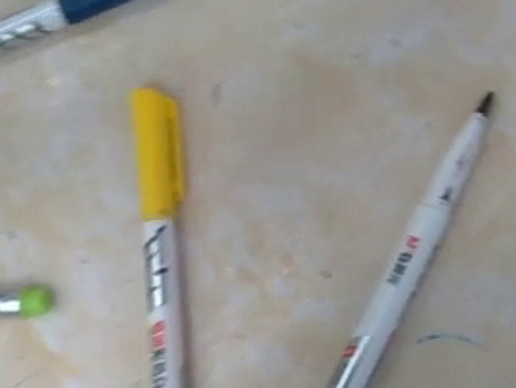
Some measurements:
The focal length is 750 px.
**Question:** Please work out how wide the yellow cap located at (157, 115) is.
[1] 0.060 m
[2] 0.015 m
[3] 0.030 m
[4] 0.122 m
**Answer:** [2] 0.015 m

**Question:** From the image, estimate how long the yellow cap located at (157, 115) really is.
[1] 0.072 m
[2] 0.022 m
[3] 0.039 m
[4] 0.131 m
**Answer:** [3] 0.039 m

